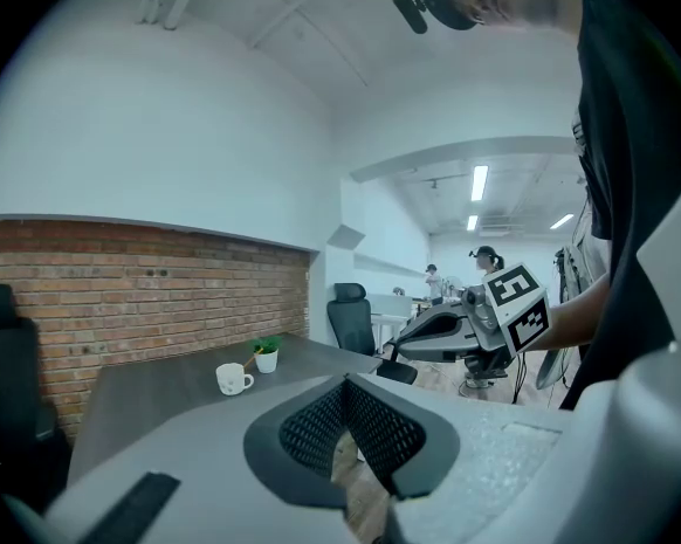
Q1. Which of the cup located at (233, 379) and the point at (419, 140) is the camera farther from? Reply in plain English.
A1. Of the two, the cup located at (233, 379) and the point at (419, 140), the farther is the point at (419, 140).

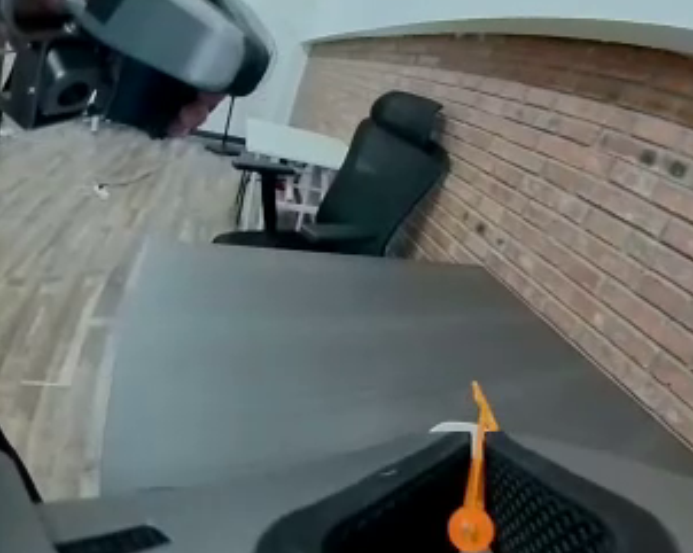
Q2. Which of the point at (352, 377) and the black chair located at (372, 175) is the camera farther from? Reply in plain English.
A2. Of the two, the point at (352, 377) and the black chair located at (372, 175), the farther is the black chair located at (372, 175).

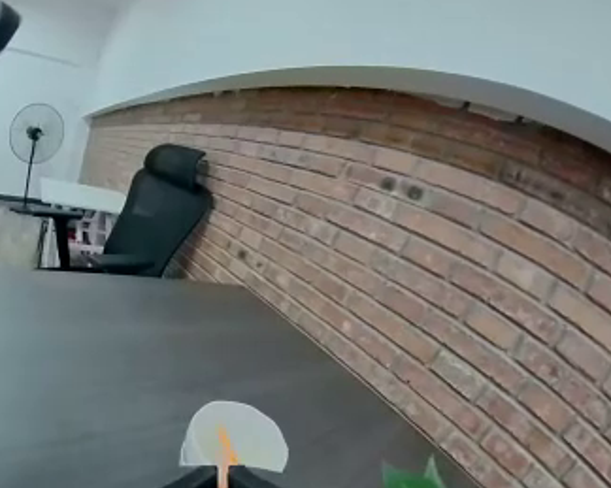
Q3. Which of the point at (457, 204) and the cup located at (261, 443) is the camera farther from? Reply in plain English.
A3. Of the two, the point at (457, 204) and the cup located at (261, 443), the farther is the point at (457, 204).

